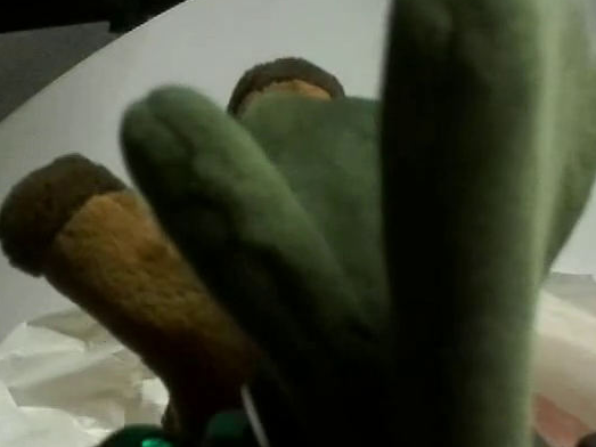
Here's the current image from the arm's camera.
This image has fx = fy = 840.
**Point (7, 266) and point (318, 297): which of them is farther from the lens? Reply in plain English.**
Probably point (7, 266).

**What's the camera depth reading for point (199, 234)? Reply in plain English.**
Roughly 95 millimeters.

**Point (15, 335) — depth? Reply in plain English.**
368 millimeters from the camera.

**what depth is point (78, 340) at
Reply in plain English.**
It's 382 millimeters away.

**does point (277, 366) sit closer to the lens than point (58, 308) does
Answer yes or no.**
yes

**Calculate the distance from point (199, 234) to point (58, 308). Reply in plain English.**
I get 346 millimeters.

